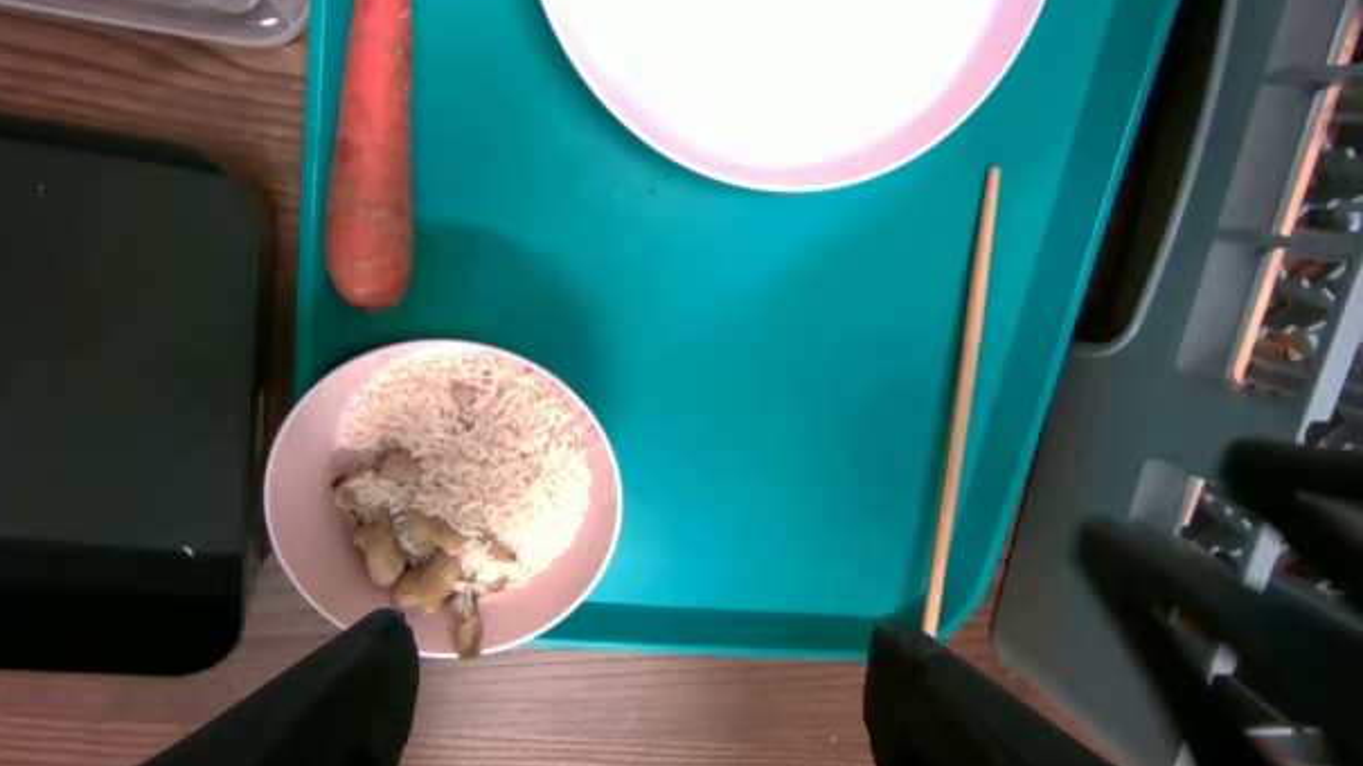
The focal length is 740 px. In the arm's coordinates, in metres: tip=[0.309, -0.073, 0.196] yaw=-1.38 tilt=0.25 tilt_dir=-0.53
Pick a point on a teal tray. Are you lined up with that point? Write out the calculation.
Teal tray: at (740, 316)
Where the gripper would land: (558, 339)
Gap right in the image ≈ 0.073 m
Gap up in the image ≈ 0.008 m
Image right, in the arm's axes = (cos(yaw), sin(yaw)) = (cos(-1.38), sin(-1.38)) = (0.190, -0.982)
Image up, in the arm's axes = (-sin(yaw), cos(yaw)) = (0.982, 0.190)
Move = gap right · image right + gap up · image up = 0.073 · (0.190, -0.982) + 0.008 · (0.982, 0.190) = (0.022, -0.070) m
New position = tip + move = (0.309, -0.073) + (0.022, -0.070) = (0.331, -0.143) m
Length of the move = √(0.022² + (-0.070)²) = 0.073 m
Lined up (within 0.02 m)? 0.073 ≥ 0.02, so no
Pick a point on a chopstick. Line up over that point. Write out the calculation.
Chopstick: at (969, 352)
Where the gripper would land: (558, 339)
Gap right in the image ≈ 0.171 m
Gap up in the image ≈ -0.008 m
Image right, in the arm's axes = (cos(yaw), sin(yaw)) = (cos(-1.38), sin(-1.38)) = (0.190, -0.982)
Image up, in the arm's axes = (-sin(yaw), cos(yaw)) = (0.982, 0.190)
Move = gap right · image right + gap up · image up = 0.171 · (0.190, -0.982) + (-0.008) · (0.982, 0.190) = (0.025, -0.169) m
New position = tip + move = (0.309, -0.073) + (0.025, -0.169) = (0.334, -0.242) m
Length of the move = √(0.025² + (-0.169)²) = 0.171 m
Lined up to begin with (within 0.02 m)? 0.171 ≥ 0.02, so no
